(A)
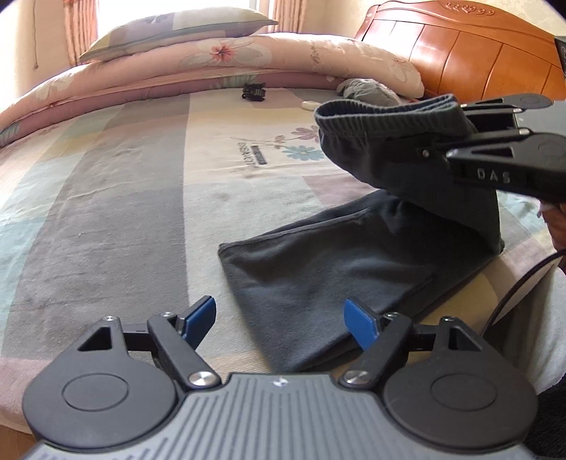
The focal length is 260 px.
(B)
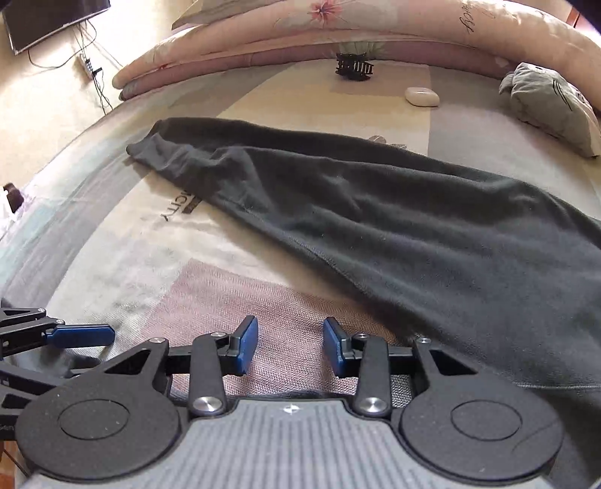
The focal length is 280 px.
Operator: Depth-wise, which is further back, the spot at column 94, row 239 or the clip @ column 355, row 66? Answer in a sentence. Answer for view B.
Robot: The clip @ column 355, row 66 is the more distant one.
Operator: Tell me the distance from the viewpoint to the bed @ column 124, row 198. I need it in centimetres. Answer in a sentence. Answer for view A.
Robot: Its depth is about 32.3 cm.
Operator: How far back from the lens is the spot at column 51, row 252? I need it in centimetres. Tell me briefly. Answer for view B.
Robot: 30.2 cm, roughly.
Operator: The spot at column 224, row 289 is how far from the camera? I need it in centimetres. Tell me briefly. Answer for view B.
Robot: 20.3 cm.
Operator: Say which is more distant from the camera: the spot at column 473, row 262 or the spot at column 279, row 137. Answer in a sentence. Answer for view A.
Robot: The spot at column 279, row 137 is more distant.
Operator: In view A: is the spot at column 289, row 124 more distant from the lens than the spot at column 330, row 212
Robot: yep
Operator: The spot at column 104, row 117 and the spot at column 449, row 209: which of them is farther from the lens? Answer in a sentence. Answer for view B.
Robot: That's the spot at column 104, row 117.
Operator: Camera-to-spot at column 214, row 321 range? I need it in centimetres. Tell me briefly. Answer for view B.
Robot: Estimated at 18.7 cm.
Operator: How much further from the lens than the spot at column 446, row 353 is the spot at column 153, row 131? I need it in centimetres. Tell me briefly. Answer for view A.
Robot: Close to 44.2 cm.
